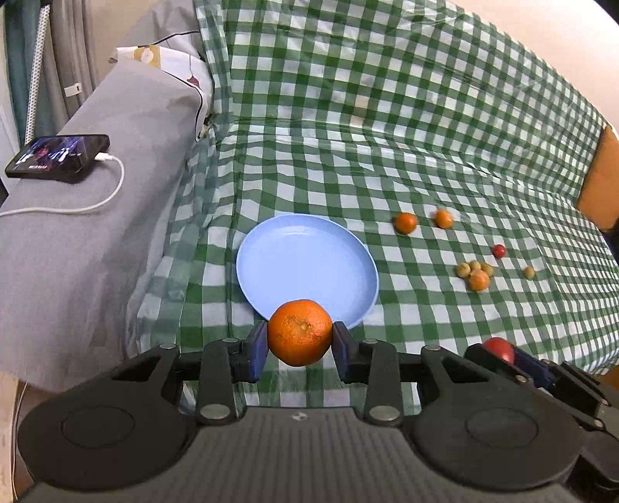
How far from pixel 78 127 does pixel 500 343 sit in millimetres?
516

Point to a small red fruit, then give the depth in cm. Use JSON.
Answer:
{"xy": [498, 251], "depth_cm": 49.7}

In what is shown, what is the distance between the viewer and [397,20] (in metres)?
0.459

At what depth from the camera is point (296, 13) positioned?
0.455 meters

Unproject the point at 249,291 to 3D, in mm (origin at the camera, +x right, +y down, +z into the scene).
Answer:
(-65, 43, 357)

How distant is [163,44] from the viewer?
17.34 inches

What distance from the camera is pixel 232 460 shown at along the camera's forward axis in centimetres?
4.4

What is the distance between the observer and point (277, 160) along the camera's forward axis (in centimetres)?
53.6

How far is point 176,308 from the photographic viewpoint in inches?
12.26

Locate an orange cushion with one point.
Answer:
(598, 182)

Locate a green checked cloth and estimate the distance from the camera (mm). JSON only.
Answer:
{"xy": [387, 135], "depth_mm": 668}

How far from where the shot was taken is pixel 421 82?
22.41 inches

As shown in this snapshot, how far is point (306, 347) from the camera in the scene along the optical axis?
126 millimetres

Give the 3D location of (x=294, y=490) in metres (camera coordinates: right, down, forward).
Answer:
(-0.001, 0.040, 0.038)

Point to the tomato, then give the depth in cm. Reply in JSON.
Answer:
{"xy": [498, 348], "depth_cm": 14.9}

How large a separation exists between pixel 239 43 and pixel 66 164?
18.11 inches

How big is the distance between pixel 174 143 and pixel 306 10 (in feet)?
1.371

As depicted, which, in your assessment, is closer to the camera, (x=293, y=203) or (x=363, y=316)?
(x=363, y=316)

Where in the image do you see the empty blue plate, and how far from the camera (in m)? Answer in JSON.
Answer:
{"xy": [301, 263], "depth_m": 0.409}

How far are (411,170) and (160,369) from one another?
661 millimetres

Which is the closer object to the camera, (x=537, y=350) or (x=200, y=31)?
(x=537, y=350)

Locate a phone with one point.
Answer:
(58, 155)

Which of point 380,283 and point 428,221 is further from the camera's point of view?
point 428,221
